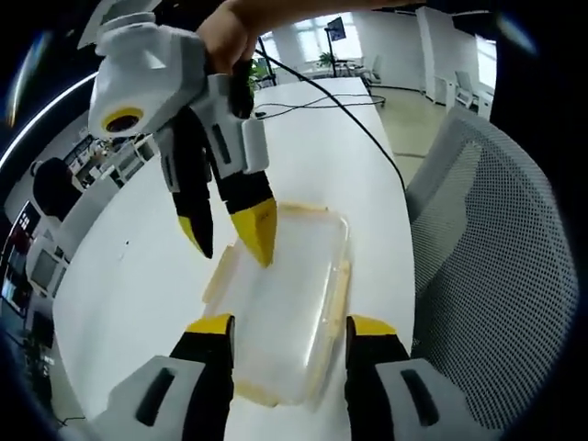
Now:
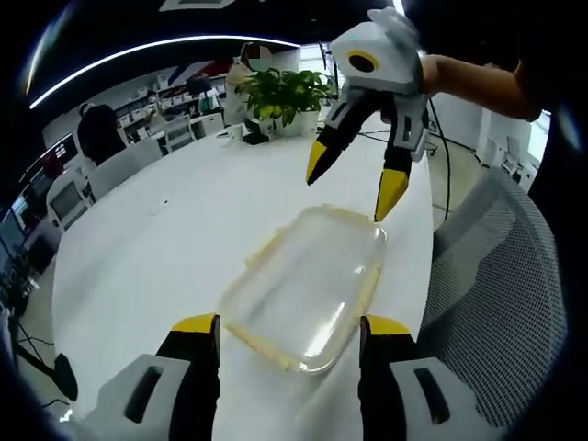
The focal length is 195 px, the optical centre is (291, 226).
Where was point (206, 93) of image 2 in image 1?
hidden
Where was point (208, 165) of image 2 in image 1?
[157, 189]
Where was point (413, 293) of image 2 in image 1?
[398, 269]
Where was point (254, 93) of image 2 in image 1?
hidden
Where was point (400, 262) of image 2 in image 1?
[375, 237]
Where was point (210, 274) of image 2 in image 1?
[185, 309]
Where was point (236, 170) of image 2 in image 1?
hidden
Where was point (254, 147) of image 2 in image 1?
hidden
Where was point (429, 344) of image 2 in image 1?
[430, 316]
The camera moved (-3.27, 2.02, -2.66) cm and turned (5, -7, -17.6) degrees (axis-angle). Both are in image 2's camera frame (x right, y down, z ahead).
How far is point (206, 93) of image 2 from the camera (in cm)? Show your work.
In image 1: hidden, so can't triangulate
Depth ~ 338.6 cm
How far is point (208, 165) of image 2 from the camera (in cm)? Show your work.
In image 1: (157, 189)
Lens distortion: too large to triangulate
Depth ~ 60.1 cm
